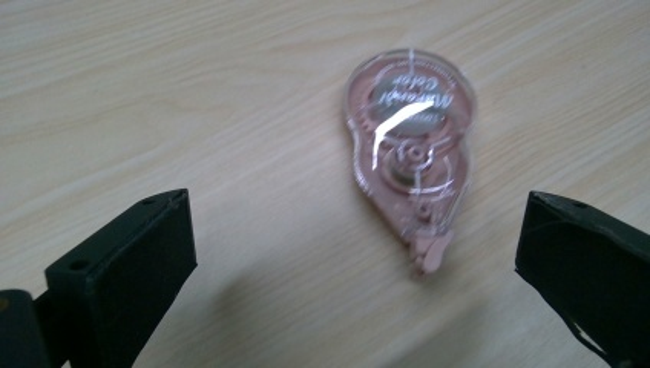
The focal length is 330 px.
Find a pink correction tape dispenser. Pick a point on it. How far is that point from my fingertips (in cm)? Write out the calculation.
Where the fingertips would meet: at (353, 206), depth ≈ 11.4 cm
Pink correction tape dispenser: at (410, 94), depth ≈ 12.7 cm
Ahead = object depth - fingertip depth = 12.7 - 11.4 = 1.3 cm
Right of the fingertips ≈ 2.3 cm
Down from the fingertips ≈ -4.2 cm
Total distance = √(ahead² + right² + down²) = √(1.3² + 2.3² + (-4.2)²) = 5.0 cm
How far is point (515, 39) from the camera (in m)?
0.17
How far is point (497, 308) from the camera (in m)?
0.11
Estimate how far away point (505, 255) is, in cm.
11.4
